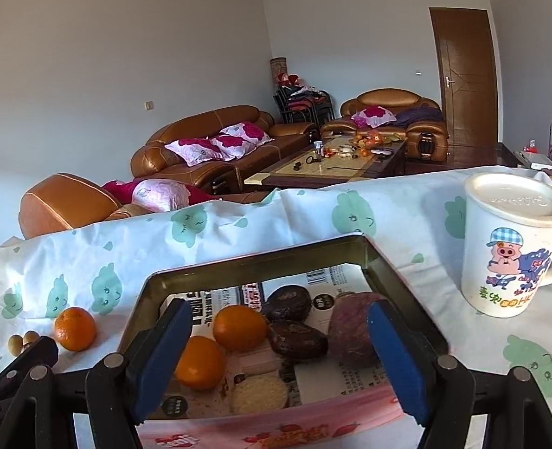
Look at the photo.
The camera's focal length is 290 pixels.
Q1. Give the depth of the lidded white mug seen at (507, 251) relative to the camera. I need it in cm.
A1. 15

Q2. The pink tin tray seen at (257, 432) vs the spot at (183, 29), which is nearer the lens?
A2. pink tin tray seen at (257, 432)

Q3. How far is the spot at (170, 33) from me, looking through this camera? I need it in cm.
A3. 254

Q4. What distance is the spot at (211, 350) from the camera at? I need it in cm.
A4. 17

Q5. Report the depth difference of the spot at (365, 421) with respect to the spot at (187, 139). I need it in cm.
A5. -227

